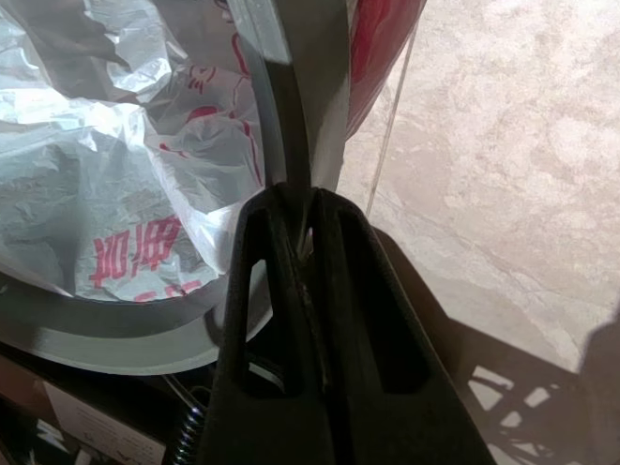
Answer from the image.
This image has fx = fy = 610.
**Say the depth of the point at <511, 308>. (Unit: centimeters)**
53.5cm.

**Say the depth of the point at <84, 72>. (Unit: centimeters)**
17.9cm.

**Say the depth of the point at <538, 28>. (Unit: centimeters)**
35.8cm.

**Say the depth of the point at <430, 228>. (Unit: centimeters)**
50.4cm.

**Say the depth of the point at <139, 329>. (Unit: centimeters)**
19.9cm.

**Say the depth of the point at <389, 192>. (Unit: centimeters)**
49.2cm.

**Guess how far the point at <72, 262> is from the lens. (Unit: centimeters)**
21.2cm.

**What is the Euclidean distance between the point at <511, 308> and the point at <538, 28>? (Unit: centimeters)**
25.7cm.

